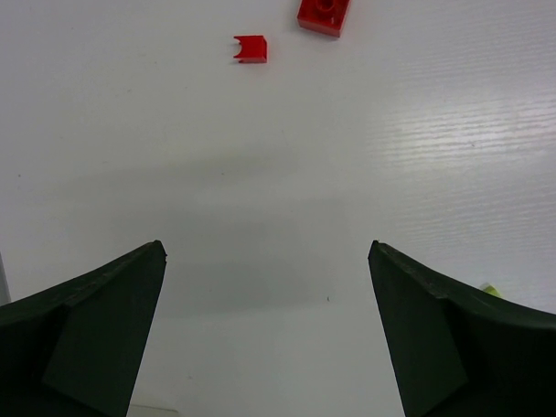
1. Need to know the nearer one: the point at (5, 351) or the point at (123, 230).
From the camera's viewpoint, the closer of the point at (5, 351) and the point at (123, 230) is the point at (5, 351).
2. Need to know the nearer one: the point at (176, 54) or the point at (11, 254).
From the camera's viewpoint, the closer of the point at (176, 54) and the point at (11, 254) is the point at (176, 54).
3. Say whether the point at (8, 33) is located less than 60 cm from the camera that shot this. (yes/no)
yes
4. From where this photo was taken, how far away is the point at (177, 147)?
The point at (177, 147) lies at roughly 29.7 cm from the camera.
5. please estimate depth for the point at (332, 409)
The point at (332, 409) appears at a camera distance of 30.5 cm.
